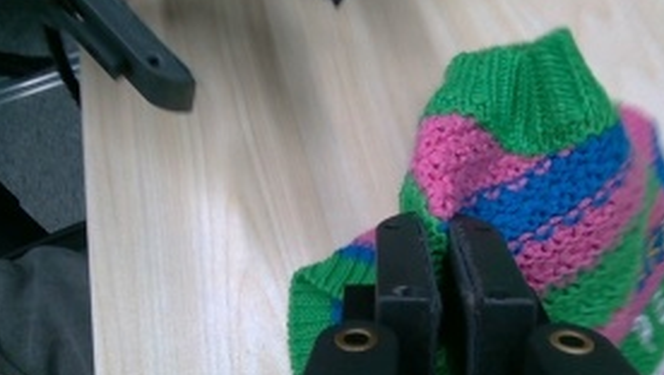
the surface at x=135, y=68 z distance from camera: 0.160 m
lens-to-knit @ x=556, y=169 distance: 0.123 m
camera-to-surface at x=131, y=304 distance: 0.226 m
